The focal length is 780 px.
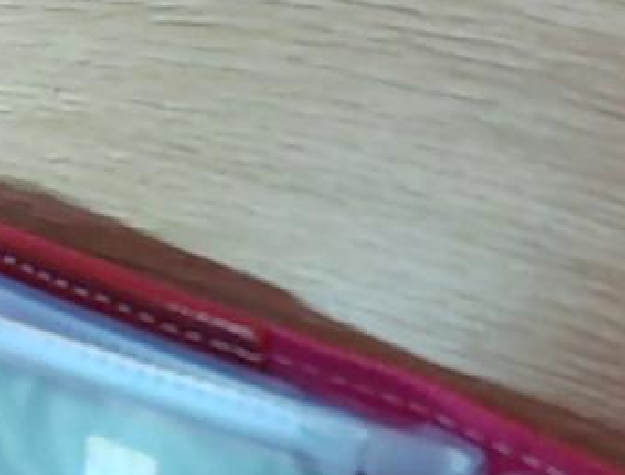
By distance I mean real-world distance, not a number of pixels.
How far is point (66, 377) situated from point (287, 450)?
2.7 centimetres

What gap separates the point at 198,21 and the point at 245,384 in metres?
0.04

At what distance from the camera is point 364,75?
0.228ft

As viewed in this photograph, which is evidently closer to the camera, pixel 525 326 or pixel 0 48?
pixel 525 326

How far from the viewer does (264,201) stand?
0.08 metres

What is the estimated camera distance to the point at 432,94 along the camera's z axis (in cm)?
6.7

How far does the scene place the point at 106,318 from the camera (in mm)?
86

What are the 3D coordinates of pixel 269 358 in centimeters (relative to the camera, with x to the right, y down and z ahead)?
(-0.4, 1.3, 8.0)

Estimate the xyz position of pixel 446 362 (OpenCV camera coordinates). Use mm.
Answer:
(13, 12, 72)

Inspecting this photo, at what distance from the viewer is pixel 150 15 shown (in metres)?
0.08

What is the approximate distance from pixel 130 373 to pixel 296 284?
0.02m

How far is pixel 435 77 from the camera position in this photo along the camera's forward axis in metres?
0.07

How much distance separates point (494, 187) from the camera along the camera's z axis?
6.6cm

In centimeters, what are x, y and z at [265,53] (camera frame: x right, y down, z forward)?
(-0.4, -1.8, 7.3)

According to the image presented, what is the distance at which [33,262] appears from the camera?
0.09m

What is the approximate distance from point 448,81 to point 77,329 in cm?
5.0

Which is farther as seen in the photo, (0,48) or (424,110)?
(0,48)

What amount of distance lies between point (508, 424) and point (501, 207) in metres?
0.02

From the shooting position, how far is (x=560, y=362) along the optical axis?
0.218ft
